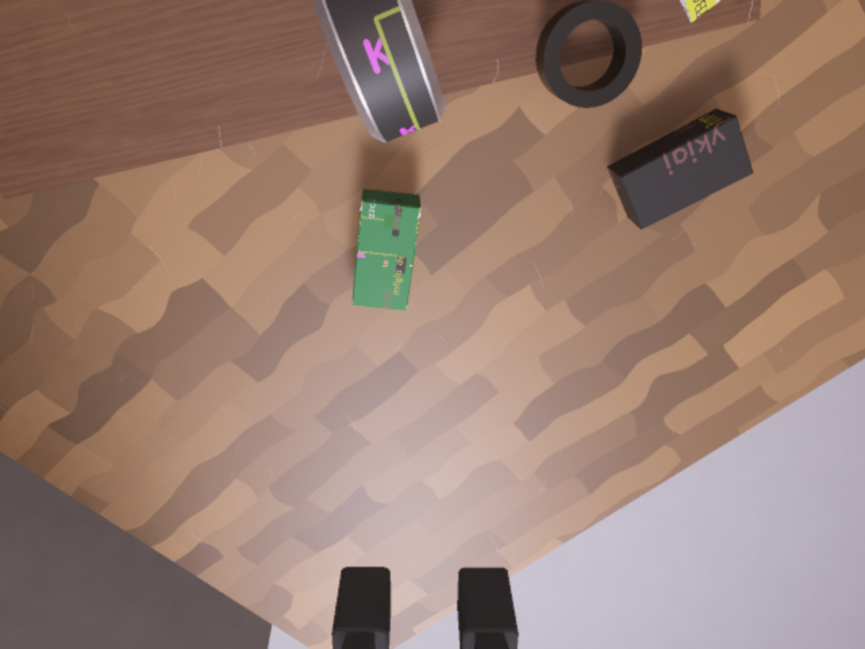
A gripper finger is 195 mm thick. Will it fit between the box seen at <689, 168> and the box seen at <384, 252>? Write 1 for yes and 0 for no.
0

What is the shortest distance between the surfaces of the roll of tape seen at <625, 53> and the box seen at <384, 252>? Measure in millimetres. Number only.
86

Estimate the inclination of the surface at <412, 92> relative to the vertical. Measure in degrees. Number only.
58

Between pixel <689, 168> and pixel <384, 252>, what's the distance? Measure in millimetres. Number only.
166

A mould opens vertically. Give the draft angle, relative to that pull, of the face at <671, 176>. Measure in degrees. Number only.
90

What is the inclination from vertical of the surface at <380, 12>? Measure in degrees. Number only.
77

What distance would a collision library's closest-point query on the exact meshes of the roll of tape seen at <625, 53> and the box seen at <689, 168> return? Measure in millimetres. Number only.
37

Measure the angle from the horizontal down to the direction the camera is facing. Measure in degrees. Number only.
62

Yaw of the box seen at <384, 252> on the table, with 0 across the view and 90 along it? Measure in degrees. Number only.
82

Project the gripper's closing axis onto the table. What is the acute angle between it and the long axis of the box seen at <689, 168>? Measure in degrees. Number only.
29

